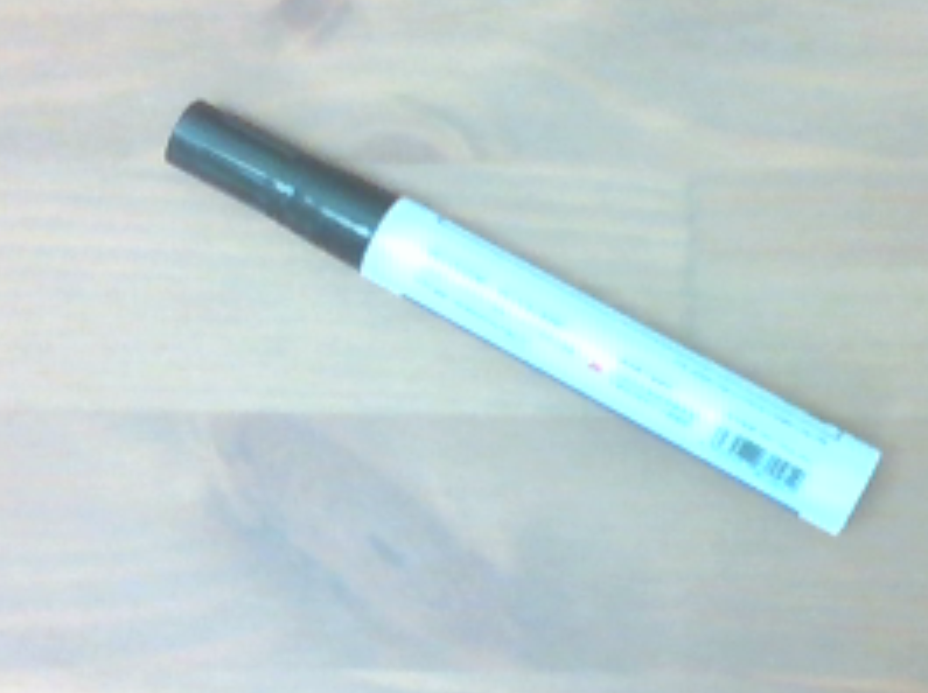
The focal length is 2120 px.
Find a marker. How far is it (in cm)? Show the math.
Position in the image: (523, 316)
Endpoints: (181, 122), (863, 495)
Size in pixels = √((863 - 181)² + (495 - 122)²) = 777 px
Actual size ≈ 13.1 cm
Distance = focal length × actual size / size in pixels = 2120 × 13.1 / 777 = 35.7 cm
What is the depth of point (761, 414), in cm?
35.3
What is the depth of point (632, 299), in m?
0.369
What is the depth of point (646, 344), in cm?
35.4
